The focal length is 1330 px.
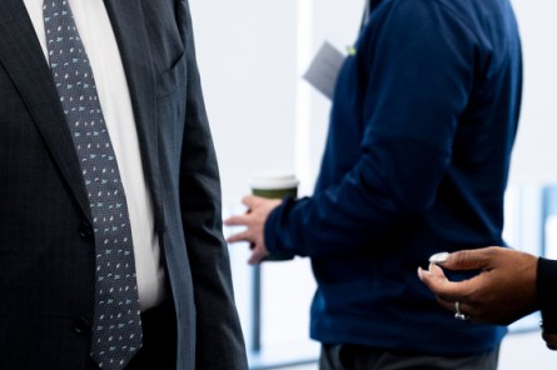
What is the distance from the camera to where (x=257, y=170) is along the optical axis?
426 centimetres

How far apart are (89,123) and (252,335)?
2.84 meters

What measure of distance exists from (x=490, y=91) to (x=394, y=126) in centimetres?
24

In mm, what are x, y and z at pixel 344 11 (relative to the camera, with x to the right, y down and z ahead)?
(219, -573, 4374)

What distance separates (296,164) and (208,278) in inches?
95.6

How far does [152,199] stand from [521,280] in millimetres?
557

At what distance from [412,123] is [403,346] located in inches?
16.0

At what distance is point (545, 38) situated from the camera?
15.9ft

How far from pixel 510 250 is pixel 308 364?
9.98ft

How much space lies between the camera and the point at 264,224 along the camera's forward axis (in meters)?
2.61

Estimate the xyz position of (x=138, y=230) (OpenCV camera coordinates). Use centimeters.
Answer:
(-18, 6, 176)

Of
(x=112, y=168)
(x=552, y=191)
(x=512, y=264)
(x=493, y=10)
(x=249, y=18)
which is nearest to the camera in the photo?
(x=512, y=264)

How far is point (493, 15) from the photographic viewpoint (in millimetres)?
2458

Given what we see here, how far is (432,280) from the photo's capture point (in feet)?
4.85

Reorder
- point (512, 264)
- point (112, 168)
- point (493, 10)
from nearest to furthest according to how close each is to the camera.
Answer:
1. point (512, 264)
2. point (112, 168)
3. point (493, 10)

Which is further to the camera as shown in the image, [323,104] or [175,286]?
[323,104]

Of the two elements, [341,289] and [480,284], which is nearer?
[480,284]

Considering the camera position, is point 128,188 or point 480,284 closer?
point 480,284

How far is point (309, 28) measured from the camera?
4330mm

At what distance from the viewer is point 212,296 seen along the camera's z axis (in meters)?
1.93

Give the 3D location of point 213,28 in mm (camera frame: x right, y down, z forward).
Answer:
(-200, -484, 4107)

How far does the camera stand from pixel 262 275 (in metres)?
4.49

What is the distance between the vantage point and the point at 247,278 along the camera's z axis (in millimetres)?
4475
